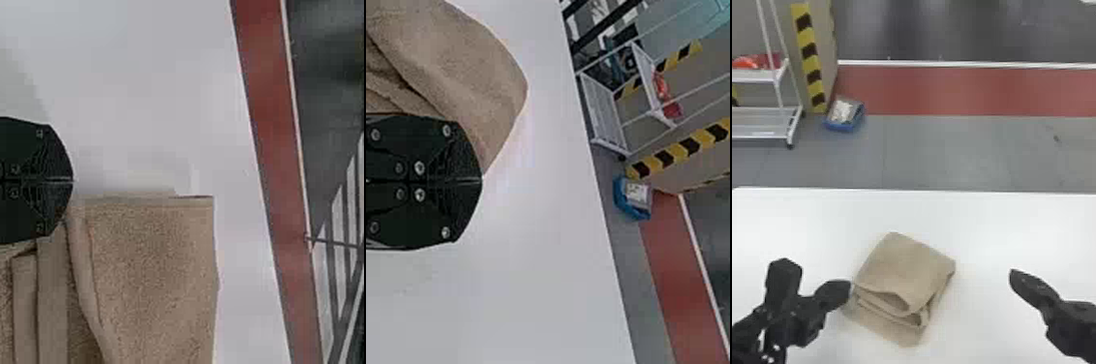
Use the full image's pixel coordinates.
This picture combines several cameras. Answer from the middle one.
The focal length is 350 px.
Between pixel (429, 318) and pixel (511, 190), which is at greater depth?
pixel (511, 190)
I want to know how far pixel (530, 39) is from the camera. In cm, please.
61.0
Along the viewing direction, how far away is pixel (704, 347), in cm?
230.8
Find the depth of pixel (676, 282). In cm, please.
236.7
